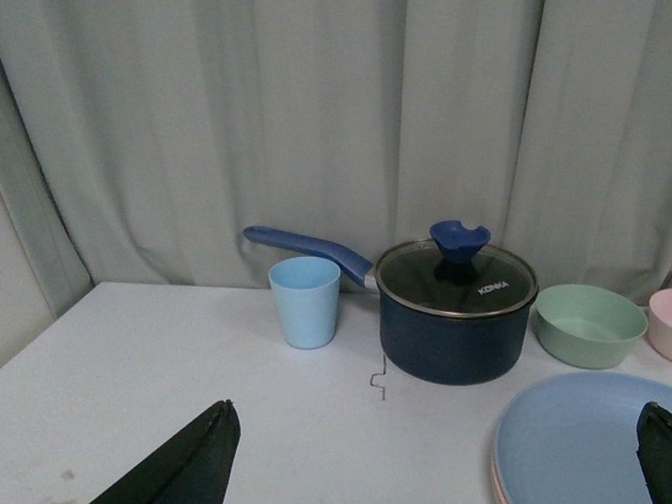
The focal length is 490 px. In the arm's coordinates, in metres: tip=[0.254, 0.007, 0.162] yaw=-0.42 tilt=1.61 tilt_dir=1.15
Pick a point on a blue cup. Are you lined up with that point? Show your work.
Blue cup: at (313, 320)
Going straight down, the gripper lands: below the picture
Gap right in the picture ≈ -0.075 m
Gap up in the picture ≈ 0.376 m
Picture right, in the arm's axes = (cos(yaw), sin(yaw)) = (cos(-0.42), sin(-0.42)) = (0.913, -0.408)
Picture up, in the arm's axes = (-sin(yaw), cos(yaw)) = (0.408, 0.913)
Move = gap right × picture right + gap up × picture up = -0.075 × (0.913, -0.408) + 0.376 × (0.408, 0.913) = (0.085, 0.374) m
New position = tip + move = (0.254, 0.007) + (0.085, 0.374) = (0.339, 0.381) m
Length of the move = √(0.085² + 0.374²) = 0.384 m
Lined up (within 0.02 m)? 0.384 ≥ 0.02, so no
